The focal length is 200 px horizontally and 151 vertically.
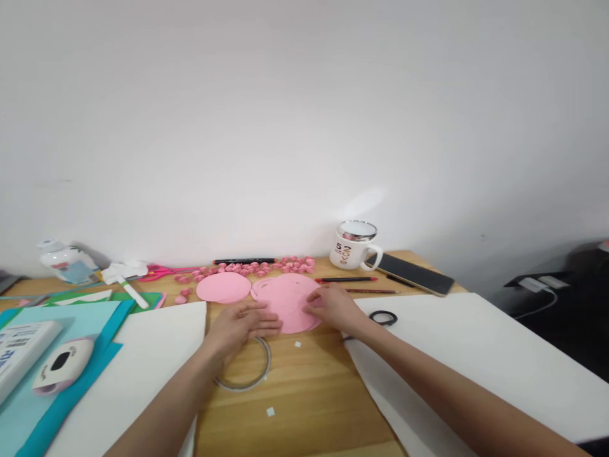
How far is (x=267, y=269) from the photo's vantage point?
45.5 centimetres

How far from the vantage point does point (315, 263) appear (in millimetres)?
492

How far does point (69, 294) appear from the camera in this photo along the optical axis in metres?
0.318

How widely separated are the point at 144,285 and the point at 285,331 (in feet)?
1.036

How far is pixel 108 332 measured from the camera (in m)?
0.263

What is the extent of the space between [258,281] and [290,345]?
0.161 m

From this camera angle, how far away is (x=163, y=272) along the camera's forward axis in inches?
16.06

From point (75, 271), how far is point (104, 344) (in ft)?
0.644

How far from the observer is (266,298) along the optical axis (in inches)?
15.01

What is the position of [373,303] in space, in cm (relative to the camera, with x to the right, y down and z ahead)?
(12.3, 18.7, 40.0)

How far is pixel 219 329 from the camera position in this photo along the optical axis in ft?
0.796

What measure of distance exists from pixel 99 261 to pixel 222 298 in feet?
0.974

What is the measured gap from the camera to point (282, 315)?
1.152 ft

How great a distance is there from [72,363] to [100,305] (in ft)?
0.417

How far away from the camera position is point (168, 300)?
1.149 ft

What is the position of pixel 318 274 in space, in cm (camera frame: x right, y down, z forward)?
(2.8, 13.9, 46.4)

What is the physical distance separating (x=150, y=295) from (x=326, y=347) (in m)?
0.341

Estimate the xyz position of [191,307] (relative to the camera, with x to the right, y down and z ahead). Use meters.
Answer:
(-0.204, 0.191, 0.332)
